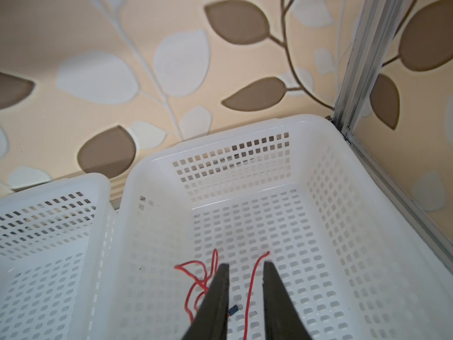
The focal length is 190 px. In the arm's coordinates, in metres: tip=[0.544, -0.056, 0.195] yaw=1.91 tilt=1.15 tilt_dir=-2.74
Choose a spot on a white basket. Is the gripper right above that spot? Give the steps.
White basket: pixel (32, 262)
Where the gripper would land: (262, 306)
Offset right in the picture ~ -0.353 m
Offset up in the picture ~ 0.058 m
Picture right, in the arm's axes = (cos(yaw), sin(yaw)) = (cos(1.91), sin(1.91)) = (-0.333, 0.943)
Picture up, in the arm's axes = (-sin(yaw), cos(yaw)) = (-0.943, -0.333)
Move = offset right * picture right + offset up * picture up = -0.353 * (-0.333, 0.943) + 0.058 * (-0.943, -0.333) = (0.063, -0.352) m
Goal = tip + move = (0.544, -0.056) + (0.063, -0.352) = (0.607, -0.408) m
Length of the move = sqrt(0.063**2 + (-0.352)**2) = 0.358 m
Lined up (within 0.02 m)? 0.358 >= 0.02, so no
